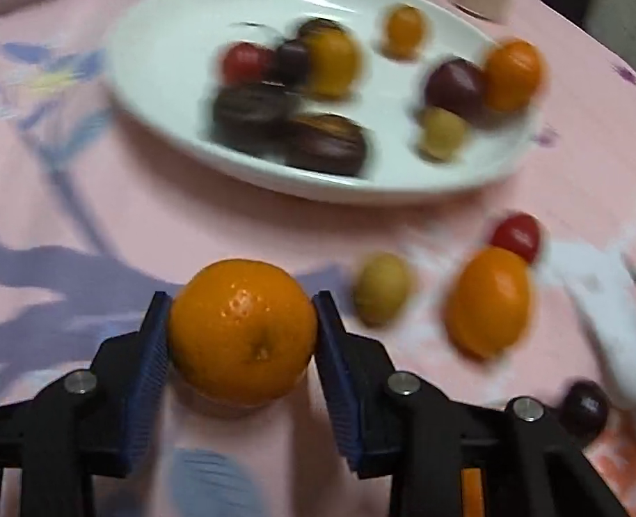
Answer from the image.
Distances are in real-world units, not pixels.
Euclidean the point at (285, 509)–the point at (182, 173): 6 inches
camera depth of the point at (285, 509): 5 inches
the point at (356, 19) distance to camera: 12 inches
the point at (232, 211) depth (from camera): 7 inches
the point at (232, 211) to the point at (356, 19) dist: 8 inches
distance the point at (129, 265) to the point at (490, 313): 5 inches
